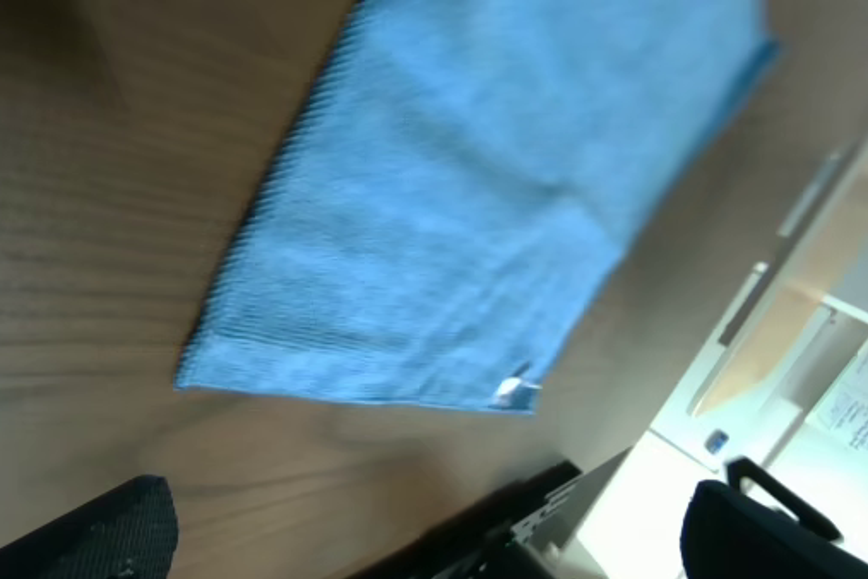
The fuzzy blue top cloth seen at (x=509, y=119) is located 0.187 m from the end effector's fingertips.
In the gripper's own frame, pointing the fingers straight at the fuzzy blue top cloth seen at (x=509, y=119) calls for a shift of 0.037 m right and 0.041 m up.
